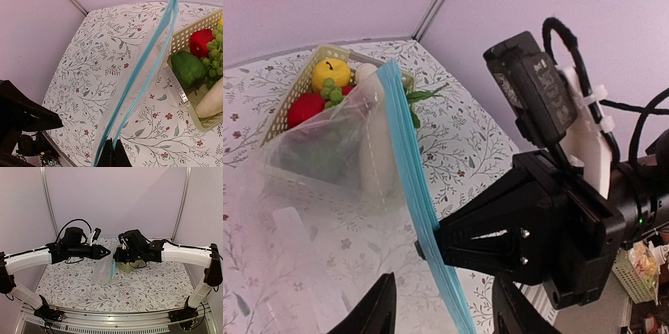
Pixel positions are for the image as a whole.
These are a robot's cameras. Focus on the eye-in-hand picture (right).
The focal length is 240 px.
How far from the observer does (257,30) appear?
0.333 meters

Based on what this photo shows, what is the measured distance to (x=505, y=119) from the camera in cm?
73.2

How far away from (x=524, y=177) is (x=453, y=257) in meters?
0.064

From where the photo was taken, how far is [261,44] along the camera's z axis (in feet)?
1.205

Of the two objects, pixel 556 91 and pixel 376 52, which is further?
pixel 376 52

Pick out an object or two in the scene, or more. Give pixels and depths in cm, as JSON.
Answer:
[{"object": "zipper", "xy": [410, 164], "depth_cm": 12.9}]

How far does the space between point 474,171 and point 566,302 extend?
0.424 metres

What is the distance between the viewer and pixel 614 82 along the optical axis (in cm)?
49.1

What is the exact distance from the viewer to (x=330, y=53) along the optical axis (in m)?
0.390

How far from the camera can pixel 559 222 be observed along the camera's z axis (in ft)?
0.369

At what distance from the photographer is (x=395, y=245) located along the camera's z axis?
345 millimetres

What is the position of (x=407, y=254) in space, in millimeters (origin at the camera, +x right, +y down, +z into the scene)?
(-56, 140, 347)

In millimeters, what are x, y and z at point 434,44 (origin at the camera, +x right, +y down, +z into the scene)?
(-33, -425, 770)

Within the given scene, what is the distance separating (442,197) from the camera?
1.449ft

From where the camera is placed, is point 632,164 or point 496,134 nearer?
point 632,164

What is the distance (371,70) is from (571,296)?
1.378ft

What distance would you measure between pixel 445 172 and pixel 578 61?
1.313ft

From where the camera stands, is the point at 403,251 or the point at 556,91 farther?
the point at 403,251
